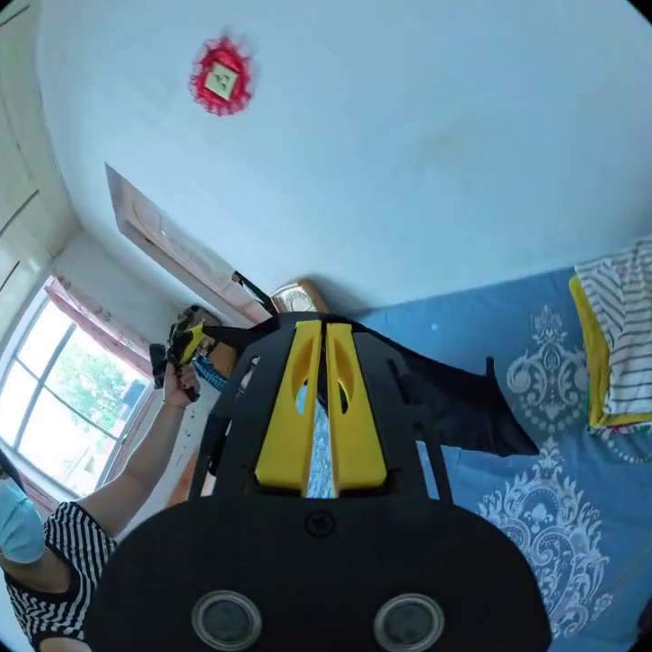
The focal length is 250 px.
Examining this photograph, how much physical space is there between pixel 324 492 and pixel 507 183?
0.98 metres

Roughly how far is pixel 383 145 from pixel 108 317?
3.35 meters

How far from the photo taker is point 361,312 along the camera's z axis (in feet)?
3.82

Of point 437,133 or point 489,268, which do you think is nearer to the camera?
point 437,133

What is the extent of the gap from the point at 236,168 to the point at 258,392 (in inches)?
37.33

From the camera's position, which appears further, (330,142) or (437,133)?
(330,142)

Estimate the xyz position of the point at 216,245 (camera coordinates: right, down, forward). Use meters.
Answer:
(-0.594, -0.440, 1.258)

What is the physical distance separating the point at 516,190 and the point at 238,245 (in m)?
1.15

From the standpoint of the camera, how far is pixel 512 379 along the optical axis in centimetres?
49.2

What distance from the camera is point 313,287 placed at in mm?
1150

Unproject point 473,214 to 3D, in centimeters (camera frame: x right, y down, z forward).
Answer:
(39.1, -29.4, 56.2)

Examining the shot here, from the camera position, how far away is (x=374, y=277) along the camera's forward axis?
94.8 cm

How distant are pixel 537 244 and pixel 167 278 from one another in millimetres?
2712

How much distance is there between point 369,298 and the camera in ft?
3.52

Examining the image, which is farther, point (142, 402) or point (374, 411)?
point (142, 402)

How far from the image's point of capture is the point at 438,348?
71.8cm

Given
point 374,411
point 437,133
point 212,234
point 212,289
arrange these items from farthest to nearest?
point 212,289
point 212,234
point 437,133
point 374,411

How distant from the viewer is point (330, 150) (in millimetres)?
593

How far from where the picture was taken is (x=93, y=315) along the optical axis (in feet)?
7.39

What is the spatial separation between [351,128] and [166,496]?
398.9 cm

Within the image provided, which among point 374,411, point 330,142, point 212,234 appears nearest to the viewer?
point 374,411

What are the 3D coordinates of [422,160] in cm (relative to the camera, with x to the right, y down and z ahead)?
(23.8, -40.4, 51.4)

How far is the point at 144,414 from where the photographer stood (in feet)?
8.31
